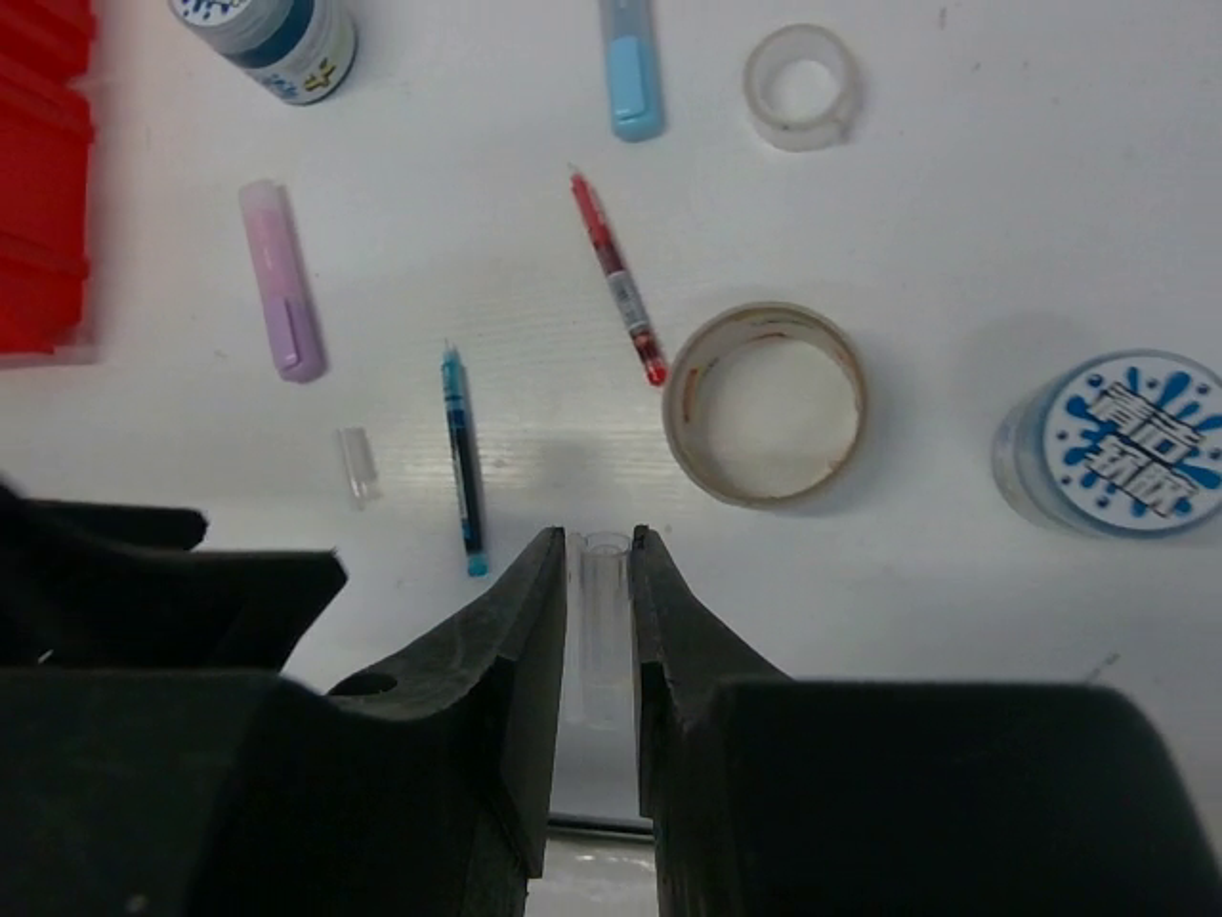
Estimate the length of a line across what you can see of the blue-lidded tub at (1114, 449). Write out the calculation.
Real span: about 6.0 cm
Edges: (1107, 356), (1107, 535)
Span in the image = 535 - 356 = 179 px
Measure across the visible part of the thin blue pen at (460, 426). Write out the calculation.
Real span: about 12.0 cm
Edges: (449, 344), (480, 575)
Span in the image = sqrt((480 - 449)^2 + (575 - 344)^2) = 233 px
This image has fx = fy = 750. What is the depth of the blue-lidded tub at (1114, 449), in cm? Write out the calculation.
Depth = focal length * real span / span in the image = 750 * 6.0 / 179 = 25.1 cm
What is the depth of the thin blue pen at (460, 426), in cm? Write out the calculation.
Depth = focal length * real span / span in the image = 750 * 12.0 / 233 = 38.6 cm
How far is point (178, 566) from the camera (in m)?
0.199
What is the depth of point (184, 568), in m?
0.200
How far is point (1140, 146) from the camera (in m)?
0.313
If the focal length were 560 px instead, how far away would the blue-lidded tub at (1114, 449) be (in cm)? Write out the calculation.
Depth = focal length * real span / span in the image = 560 * 6.0 / 179 = 18.8 cm
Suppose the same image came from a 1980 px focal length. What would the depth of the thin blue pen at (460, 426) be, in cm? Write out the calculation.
Depth = focal length * real span / span in the image = 1980 * 12.0 / 233 = 102.0 cm
